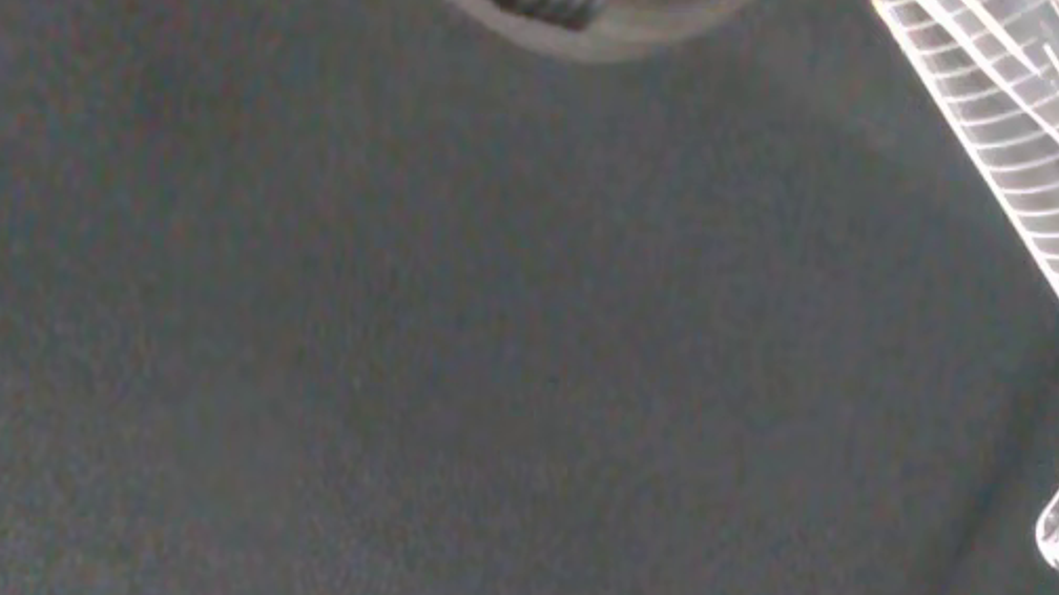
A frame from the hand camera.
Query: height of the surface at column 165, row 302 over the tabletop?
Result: It's 0.000 meters up.
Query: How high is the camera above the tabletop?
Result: The camera is at 0.263 meters.
